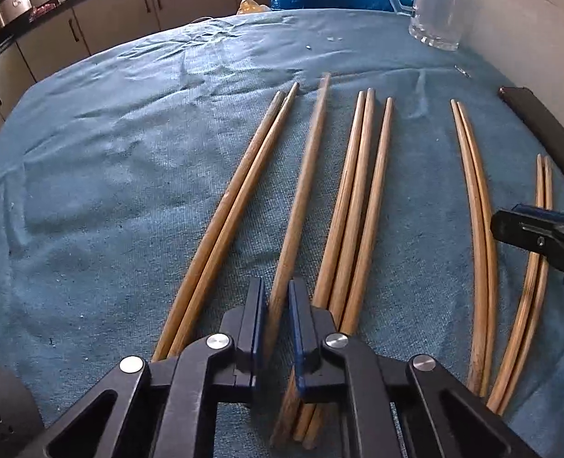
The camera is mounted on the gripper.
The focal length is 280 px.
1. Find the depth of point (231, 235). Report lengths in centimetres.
The camera is 14.0 cm from point (231, 235).
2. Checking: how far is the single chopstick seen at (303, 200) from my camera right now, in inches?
6.0 in or so.
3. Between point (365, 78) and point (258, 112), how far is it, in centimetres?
approx 10.8 cm
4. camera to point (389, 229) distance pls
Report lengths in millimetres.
Approximately 145 mm.
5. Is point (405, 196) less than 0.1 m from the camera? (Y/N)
N
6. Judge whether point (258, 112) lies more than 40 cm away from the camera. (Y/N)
N
